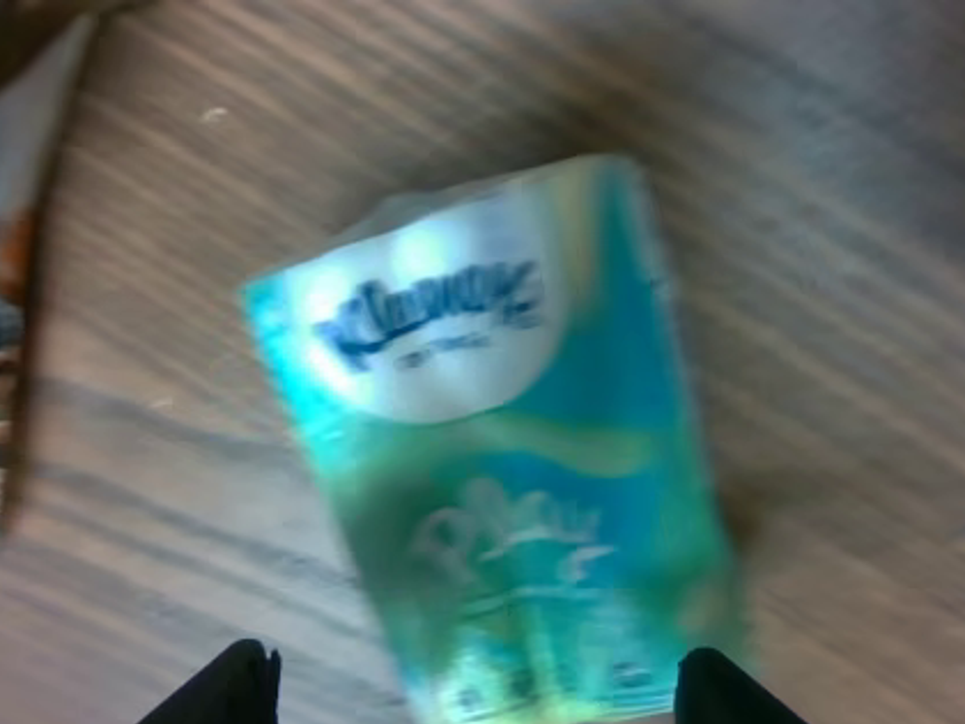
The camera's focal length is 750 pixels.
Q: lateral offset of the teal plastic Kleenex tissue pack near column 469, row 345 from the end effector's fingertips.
0.3cm to the left

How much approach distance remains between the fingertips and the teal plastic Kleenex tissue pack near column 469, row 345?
1.6cm

